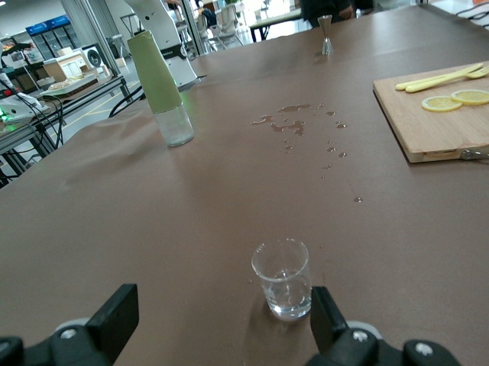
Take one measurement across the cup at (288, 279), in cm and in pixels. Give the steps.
Physical span ≈ 4.3 cm
Endpoints: (261, 282), (310, 277)
Span in the image = √((310 − 261)² + (282 − 277)²) = 49 px
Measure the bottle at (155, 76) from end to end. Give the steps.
Physical span ≈ 23.2 cm
Endpoints: (138, 34), (182, 143)
Span in the image = √((182 − 138)² + (143 − 34)²) = 118 px
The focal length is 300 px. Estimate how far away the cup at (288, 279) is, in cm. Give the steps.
Depth = focal length × physical span / span in the image = 300 × 4.3 / 49 = 26.3 cm
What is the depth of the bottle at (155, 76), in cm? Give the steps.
Depth = focal length × physical span / span in the image = 300 × 23.2 / 118 = 59.0 cm
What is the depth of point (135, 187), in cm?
55.4
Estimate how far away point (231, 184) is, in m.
0.48
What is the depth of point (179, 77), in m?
1.13
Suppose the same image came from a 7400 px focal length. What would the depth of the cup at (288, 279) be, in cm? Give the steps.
Depth = focal length × physical span / span in the image = 7400 × 4.3 / 49 = 649.4 cm
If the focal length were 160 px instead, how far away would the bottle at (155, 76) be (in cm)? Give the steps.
Depth = focal length × physical span / span in the image = 160 × 23.2 / 118 = 31.5 cm
